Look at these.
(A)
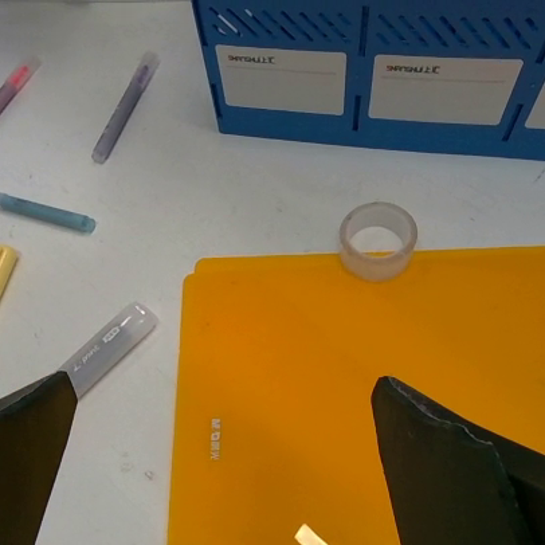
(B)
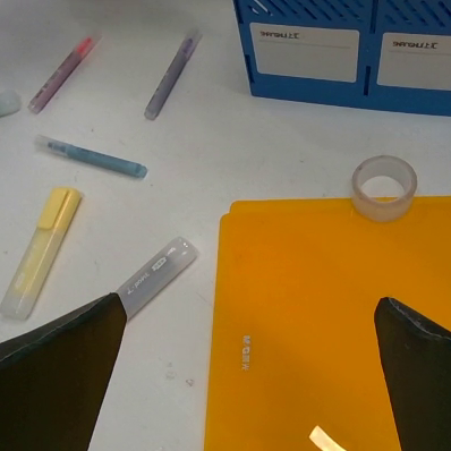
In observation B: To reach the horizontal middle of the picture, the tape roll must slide left.
